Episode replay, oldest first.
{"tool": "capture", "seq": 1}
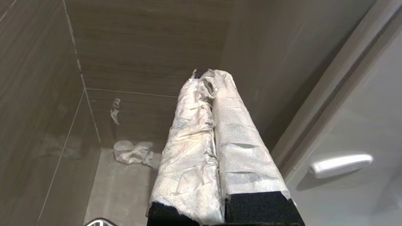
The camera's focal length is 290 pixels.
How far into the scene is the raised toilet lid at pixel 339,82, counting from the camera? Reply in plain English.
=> The raised toilet lid at pixel 339,82 has a depth from the camera of 19.9 centimeters.
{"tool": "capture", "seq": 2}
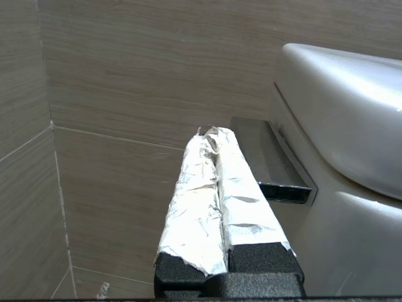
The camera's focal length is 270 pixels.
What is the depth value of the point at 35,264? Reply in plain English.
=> From where the picture was taken, the point at 35,264 is about 51.4 centimeters away.
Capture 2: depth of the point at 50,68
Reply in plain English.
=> The point at 50,68 has a depth from the camera of 44.5 centimeters.
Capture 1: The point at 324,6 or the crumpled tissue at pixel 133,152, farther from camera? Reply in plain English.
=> From the camera's viewpoint, the farther of the point at 324,6 and the crumpled tissue at pixel 133,152 is the crumpled tissue at pixel 133,152.
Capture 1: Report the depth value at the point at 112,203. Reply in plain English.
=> The camera is separated from the point at 112,203 by 78.4 centimeters.
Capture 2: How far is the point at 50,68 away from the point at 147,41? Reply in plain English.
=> The point at 50,68 and the point at 147,41 are 17.6 centimeters apart.
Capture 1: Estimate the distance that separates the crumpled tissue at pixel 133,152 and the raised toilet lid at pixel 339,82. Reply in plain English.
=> A string stretched from the crumpled tissue at pixel 133,152 to the raised toilet lid at pixel 339,82 would measure 74.0 centimeters.
